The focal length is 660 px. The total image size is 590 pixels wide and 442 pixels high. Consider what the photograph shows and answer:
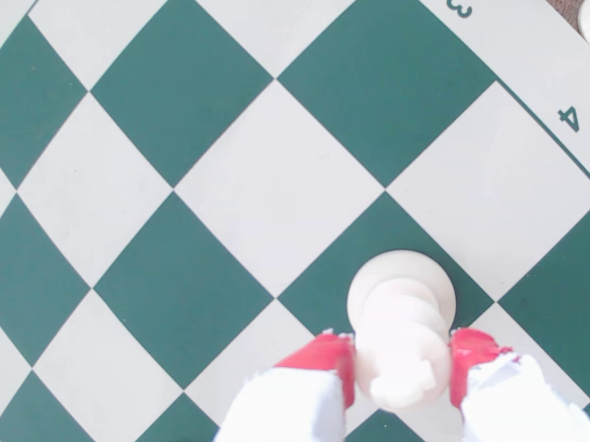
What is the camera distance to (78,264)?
0.17m

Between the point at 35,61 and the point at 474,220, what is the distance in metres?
0.13

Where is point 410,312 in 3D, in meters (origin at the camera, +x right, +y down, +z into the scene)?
(0.022, 0.017, 0.121)

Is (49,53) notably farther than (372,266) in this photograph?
Yes

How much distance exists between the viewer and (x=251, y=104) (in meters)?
0.16

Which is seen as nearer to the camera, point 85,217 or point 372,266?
point 372,266

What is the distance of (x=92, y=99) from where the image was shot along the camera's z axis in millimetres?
166

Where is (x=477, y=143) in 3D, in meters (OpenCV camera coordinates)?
(0.042, -0.018, 0.147)

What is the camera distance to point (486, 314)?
15.0 cm

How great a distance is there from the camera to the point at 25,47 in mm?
170

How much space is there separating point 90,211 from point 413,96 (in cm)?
9.0

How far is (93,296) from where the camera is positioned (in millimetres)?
171

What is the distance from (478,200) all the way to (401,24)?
0.05 m

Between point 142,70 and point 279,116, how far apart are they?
0.131ft

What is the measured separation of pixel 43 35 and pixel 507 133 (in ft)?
0.43

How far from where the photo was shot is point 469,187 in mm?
149

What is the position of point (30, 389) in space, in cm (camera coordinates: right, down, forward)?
(-8.5, 5.2, 18.0)

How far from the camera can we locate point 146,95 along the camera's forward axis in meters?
0.16

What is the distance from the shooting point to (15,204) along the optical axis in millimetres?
174

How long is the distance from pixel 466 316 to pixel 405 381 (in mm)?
51

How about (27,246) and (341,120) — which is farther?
(27,246)
